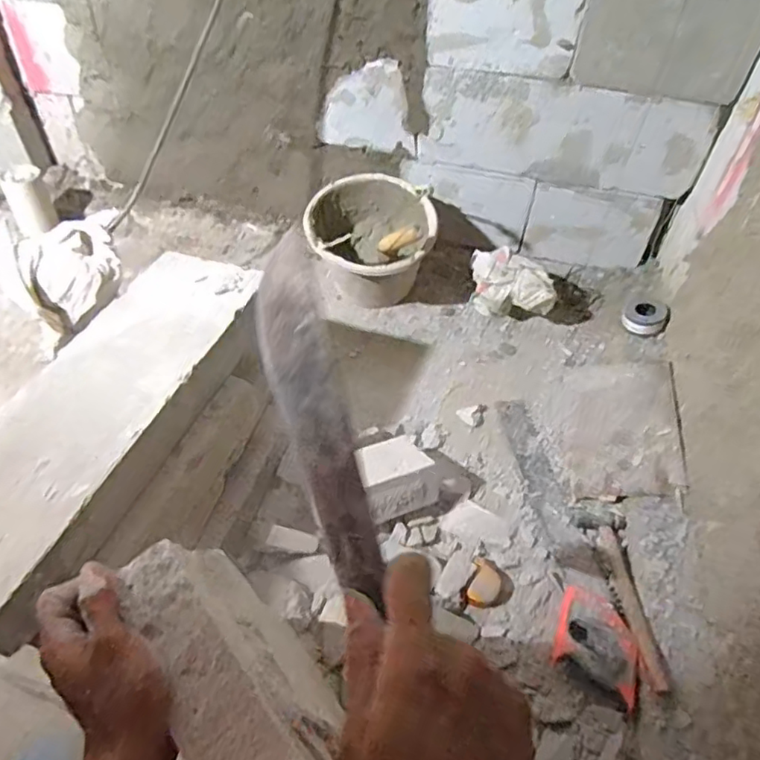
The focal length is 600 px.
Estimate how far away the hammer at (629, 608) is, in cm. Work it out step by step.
Edges: (586, 508), (665, 695)
True span across the line of sight: about 31.3 cm
Span in the image = sqrt((665 - 586)^2 + (695 - 508)^2) = 203 px
Depth = focal length * true span / span in the image = 600 * 31.3 / 203 = 92.5 cm
